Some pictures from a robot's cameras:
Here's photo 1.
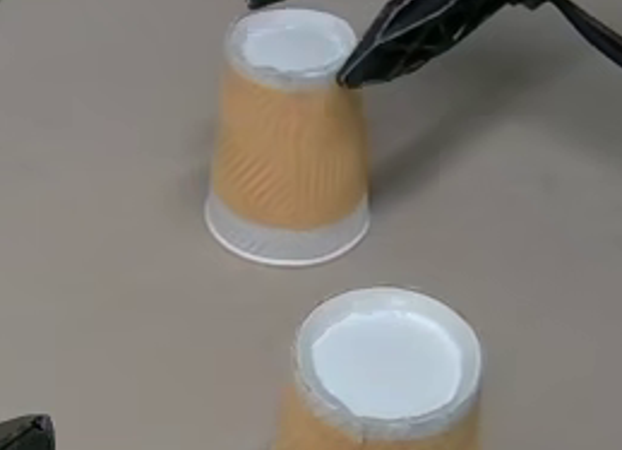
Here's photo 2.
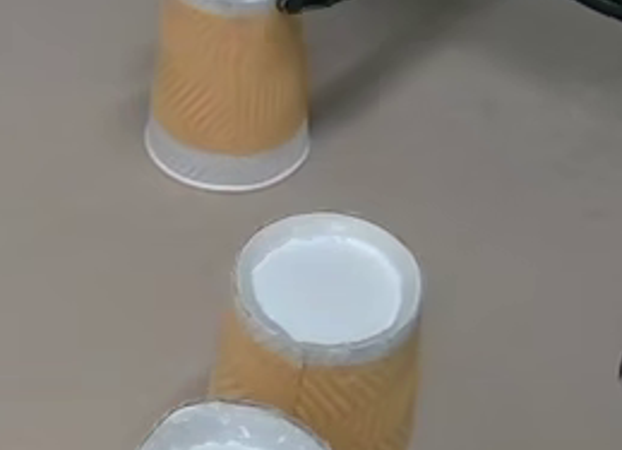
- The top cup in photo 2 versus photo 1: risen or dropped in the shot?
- Risen
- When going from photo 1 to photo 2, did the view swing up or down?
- Down
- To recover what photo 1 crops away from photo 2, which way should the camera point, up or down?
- Down
